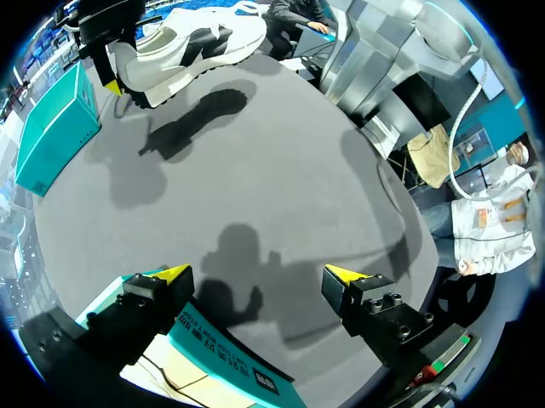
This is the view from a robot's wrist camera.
Prompt: how far behind the surface at (214, 323), depth-wise, is the surface at (277, 187), in cm?
Response: about 9.6 cm

Prompt: Quick one: depth of the surface at (394, 276), in cm?
Response: about 36.1 cm

Prompt: From the camera, how far is the surface at (401, 127), in cm?
Response: about 85.2 cm

Prompt: Where along the depth axis is the surface at (266, 318), counting from the camera, in cm?
Response: about 28.2 cm

Prompt: Less than 20 cm between the lens and the surface at (287, 170)? Answer yes or no.
Response: no

Prompt: Compute the depth of the surface at (294, 99) in camera coordinates. Answer in cm.
Response: about 43.9 cm

